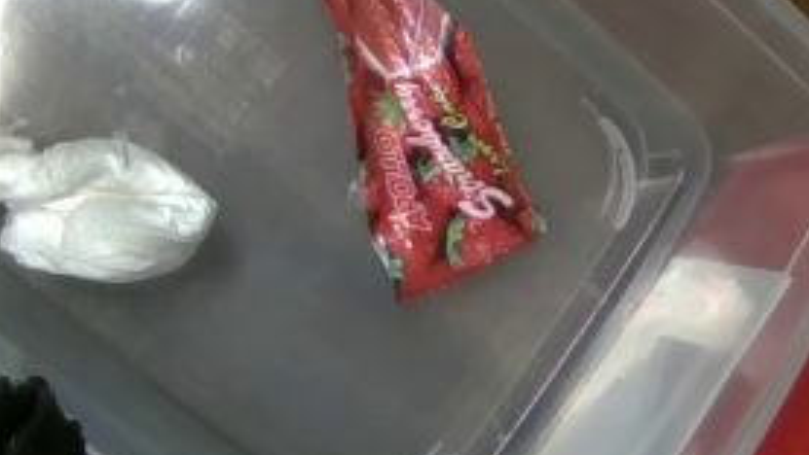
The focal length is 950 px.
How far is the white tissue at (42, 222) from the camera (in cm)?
24.7
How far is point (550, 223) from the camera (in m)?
0.318
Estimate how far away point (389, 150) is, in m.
0.290
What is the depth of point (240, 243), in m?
0.285
